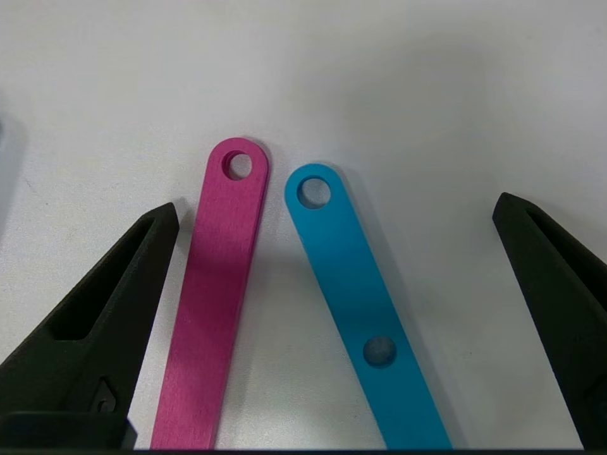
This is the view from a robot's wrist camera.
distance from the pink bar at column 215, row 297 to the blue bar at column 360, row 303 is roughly 4 cm
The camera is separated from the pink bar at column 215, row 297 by 12 cm.
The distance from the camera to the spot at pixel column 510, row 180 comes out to 13 cm.
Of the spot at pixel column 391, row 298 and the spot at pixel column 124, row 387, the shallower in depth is the spot at pixel column 124, row 387.
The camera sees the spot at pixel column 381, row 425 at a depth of 12 cm.
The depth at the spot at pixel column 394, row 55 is 13 cm.
